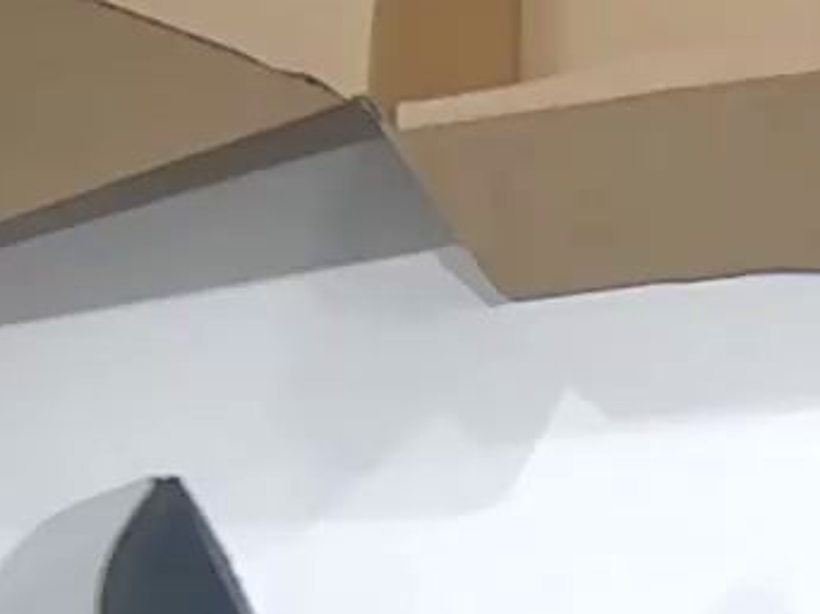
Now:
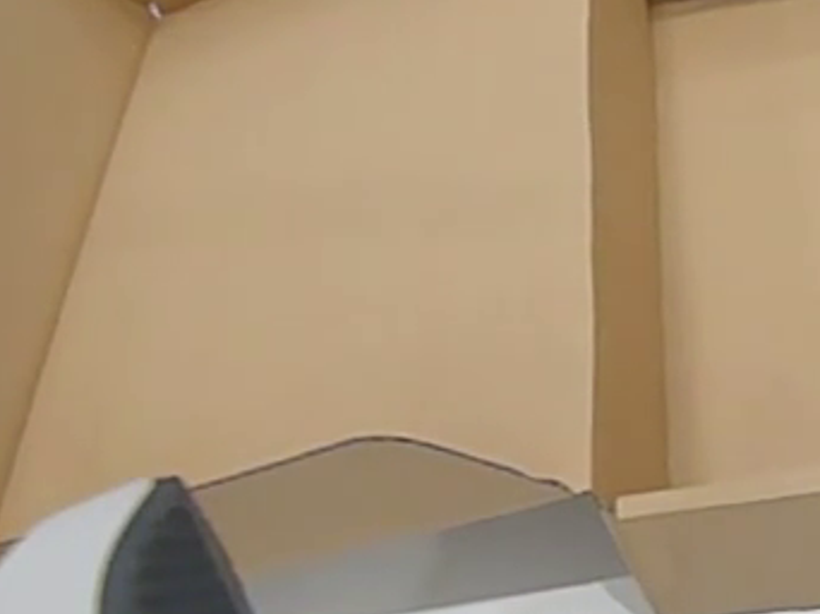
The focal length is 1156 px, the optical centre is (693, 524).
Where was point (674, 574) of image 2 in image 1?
[497, 219]
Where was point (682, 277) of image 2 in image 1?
out of view
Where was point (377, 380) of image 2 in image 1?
out of view
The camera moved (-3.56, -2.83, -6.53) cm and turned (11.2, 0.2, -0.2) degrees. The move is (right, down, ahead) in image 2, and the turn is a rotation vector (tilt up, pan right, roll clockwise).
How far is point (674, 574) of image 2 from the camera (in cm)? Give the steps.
Match in image 1: (497, 219)
Lens distortion: small
Without the rotation = (497, 219) rotated by (-11.2, -0.2, 0.2) degrees = (500, 451)
Shift in x = 500 - 674 = -174 px
Pixels from centre = 500 - 693 = -193 px
Depth = (focal length * move right - pixels from centre * move ahead) / shift = (1156 * (-3.56) - (-193) * (-6.53)) / (-174) = (-4115.36 - 1260.29) / (-174) = -5375.65 / (-174) = 30.9 cm
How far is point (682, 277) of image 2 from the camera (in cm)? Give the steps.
Match in image 1: out of view, so can't triangulate
Depth by eye: about 41.6 cm
